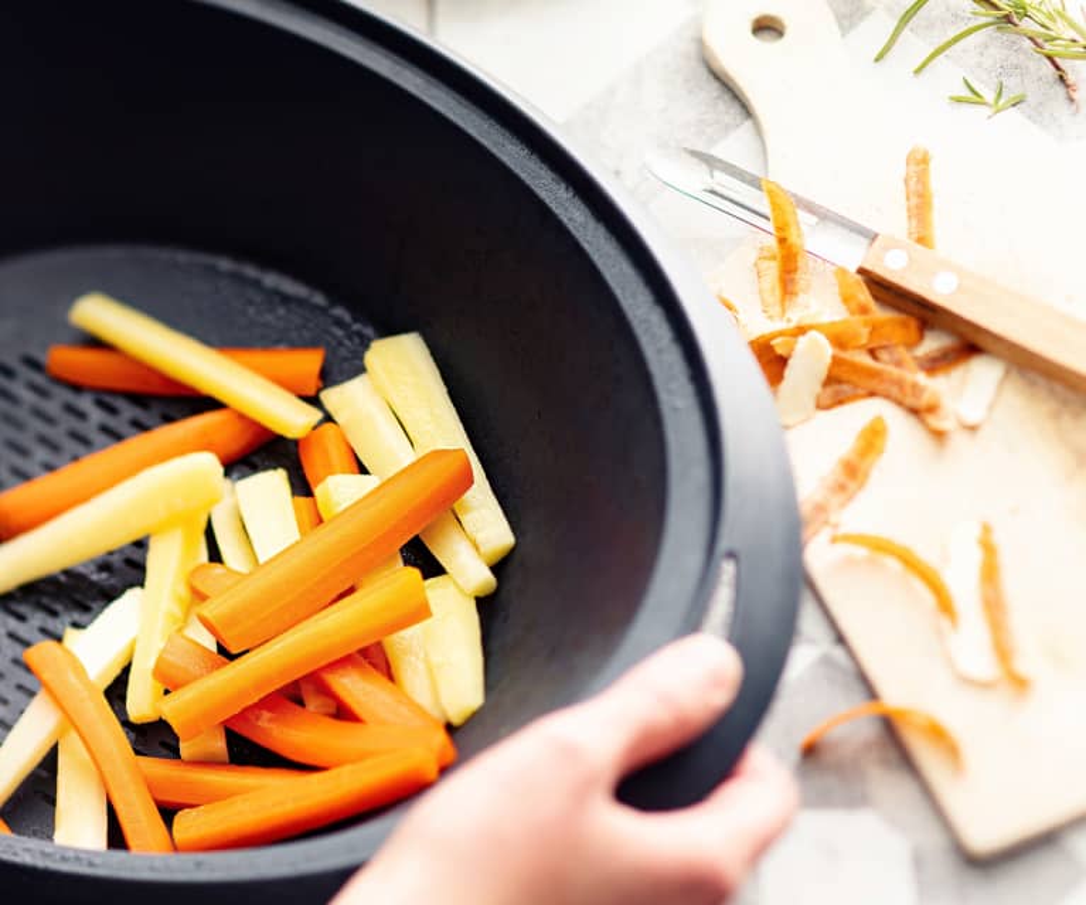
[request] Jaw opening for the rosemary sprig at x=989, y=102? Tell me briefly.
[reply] Around 0.7 inches, I'd say.
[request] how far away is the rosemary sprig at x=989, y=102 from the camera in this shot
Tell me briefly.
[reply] About 33.5 inches from the camera.
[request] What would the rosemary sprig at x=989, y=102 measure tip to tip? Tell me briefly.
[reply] It measures roughly 1.3 inches.
